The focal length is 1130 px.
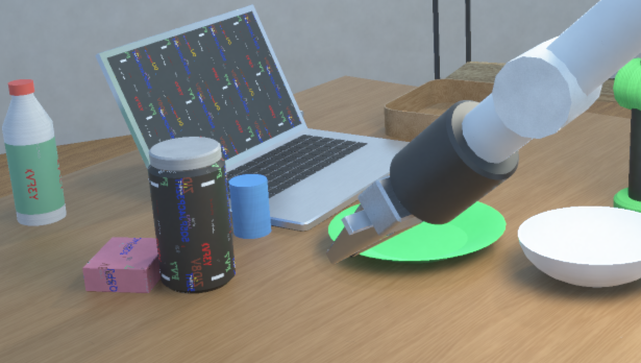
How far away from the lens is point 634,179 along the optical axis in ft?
4.18

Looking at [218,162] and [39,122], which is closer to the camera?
[218,162]

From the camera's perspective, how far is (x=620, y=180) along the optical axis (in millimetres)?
1445

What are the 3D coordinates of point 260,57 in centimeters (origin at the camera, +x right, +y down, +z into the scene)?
(-8.9, -18.2, 167.1)

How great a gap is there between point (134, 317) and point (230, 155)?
0.45 metres

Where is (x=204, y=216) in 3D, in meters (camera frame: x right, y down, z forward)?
(-0.120, 0.036, 1.170)

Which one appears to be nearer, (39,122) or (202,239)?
(202,239)

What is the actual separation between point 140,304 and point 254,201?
205mm

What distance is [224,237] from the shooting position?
1.20 m

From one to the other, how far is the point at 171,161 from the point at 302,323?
0.696 feet

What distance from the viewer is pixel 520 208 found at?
4.519 ft

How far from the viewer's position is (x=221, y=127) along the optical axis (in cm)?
156.8

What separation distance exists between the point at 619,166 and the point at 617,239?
0.29 meters

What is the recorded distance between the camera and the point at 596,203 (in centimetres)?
137.5

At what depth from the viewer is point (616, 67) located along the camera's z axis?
29.29 inches

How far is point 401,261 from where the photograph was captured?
1232 mm
